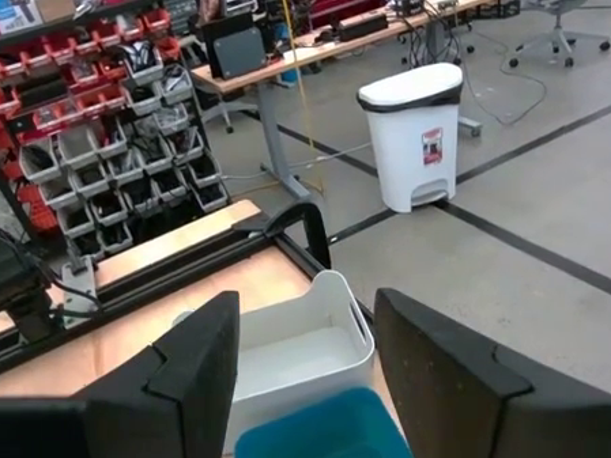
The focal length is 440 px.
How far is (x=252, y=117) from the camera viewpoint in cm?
411.2

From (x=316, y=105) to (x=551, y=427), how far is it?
420.6 centimetres

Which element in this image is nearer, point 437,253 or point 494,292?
point 494,292

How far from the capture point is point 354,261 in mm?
2020

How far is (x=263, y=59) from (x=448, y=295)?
142.0 centimetres

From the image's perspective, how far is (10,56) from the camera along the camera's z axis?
5.946ft

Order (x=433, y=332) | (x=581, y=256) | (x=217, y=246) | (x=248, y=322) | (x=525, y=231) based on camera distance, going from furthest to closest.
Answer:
(x=525, y=231), (x=581, y=256), (x=217, y=246), (x=248, y=322), (x=433, y=332)

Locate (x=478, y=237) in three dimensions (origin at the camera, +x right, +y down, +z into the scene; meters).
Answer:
(0.744, 0.036, 1.989)

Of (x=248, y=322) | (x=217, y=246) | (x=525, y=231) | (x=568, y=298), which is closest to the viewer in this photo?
(x=248, y=322)

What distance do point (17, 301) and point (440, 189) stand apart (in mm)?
2024

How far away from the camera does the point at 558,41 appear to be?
3754 millimetres

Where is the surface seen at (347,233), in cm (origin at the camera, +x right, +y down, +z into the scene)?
(20.3, 2.0, 222.7)

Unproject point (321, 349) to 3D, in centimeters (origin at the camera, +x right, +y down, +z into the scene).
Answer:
(1.7, 13.6, 49.8)

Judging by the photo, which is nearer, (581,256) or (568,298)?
(568,298)

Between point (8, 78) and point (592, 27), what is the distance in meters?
4.650

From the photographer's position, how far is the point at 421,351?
0.266ft

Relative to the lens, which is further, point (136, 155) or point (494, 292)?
point (136, 155)

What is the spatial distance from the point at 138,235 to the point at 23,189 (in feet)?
2.449

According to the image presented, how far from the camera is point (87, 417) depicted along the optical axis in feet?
0.108

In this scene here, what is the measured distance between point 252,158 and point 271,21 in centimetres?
113.9

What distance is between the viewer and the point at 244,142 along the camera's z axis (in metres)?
3.606

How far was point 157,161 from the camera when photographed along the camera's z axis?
7.070ft

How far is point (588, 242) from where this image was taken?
6.006 feet
